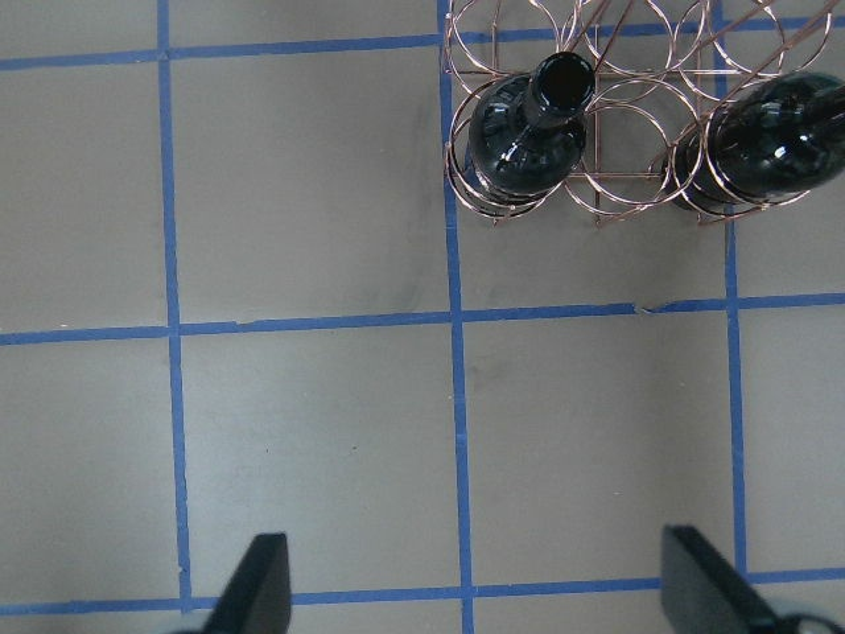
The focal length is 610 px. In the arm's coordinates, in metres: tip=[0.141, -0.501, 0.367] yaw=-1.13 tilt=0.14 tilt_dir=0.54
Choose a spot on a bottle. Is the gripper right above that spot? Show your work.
Bottle: pixel (515, 171)
Where the gripper would land: (448, 403)
Gap right in the image: about 0.039 m
Gap up in the image: about 0.152 m
Image right, in the arm's axes = (cos(yaw), sin(yaw)) = (cos(-1.13), sin(-1.13)) = (0.427, -0.904)
Image up, in the arm's axes = (-sin(yaw), cos(yaw)) = (0.904, 0.427)
Move = gap right * image right + gap up * image up = 0.039 * (0.427, -0.904) + 0.152 * (0.904, 0.427) = (0.154, 0.030) m
Goal = tip + move = (0.141, -0.501) + (0.154, 0.030) = (0.295, -0.471) m
Length of the move = sqrt(0.154^2 + 0.030^2) = 0.157 m
Lined up (within 0.02 m)? 0.157 >= 0.02, so no
